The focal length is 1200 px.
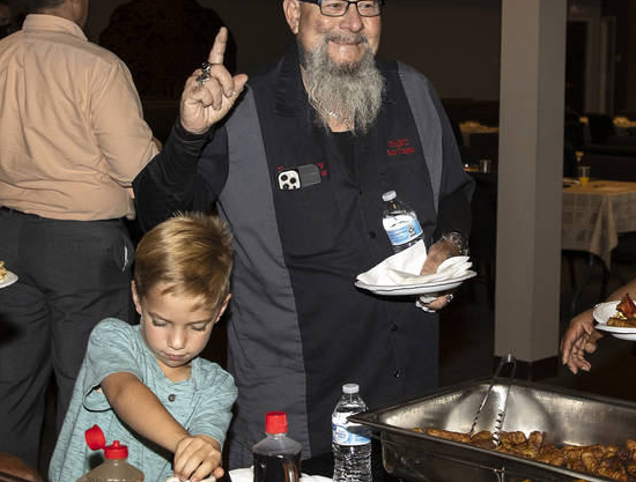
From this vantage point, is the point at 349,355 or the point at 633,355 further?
the point at 633,355

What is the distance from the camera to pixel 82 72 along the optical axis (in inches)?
144

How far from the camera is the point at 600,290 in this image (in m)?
8.02

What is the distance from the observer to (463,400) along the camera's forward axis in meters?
1.95

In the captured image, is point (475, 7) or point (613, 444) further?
point (475, 7)

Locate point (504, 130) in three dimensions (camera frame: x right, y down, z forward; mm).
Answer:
(944, -563, 6130)

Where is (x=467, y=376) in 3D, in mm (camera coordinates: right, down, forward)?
(739, 669, 5981)

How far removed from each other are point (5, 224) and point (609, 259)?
4437mm

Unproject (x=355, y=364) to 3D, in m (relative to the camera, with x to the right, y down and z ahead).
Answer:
(0.08, 0.26, 2.51)

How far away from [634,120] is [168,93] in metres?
6.99

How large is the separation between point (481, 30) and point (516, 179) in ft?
30.6

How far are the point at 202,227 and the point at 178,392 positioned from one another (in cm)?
29

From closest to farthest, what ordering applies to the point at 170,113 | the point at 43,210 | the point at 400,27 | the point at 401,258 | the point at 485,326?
the point at 401,258 < the point at 43,210 < the point at 170,113 < the point at 485,326 < the point at 400,27

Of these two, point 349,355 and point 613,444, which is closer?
point 613,444

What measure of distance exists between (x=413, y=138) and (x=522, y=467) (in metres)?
1.19

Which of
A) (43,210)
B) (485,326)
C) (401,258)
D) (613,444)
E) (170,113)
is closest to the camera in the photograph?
(613,444)

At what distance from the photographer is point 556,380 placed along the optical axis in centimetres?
609

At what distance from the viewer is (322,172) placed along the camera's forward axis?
253 centimetres

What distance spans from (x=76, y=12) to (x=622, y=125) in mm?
8920

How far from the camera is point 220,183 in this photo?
2505 millimetres

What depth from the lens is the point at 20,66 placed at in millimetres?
3700

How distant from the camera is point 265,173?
2501 mm

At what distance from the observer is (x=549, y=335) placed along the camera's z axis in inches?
245
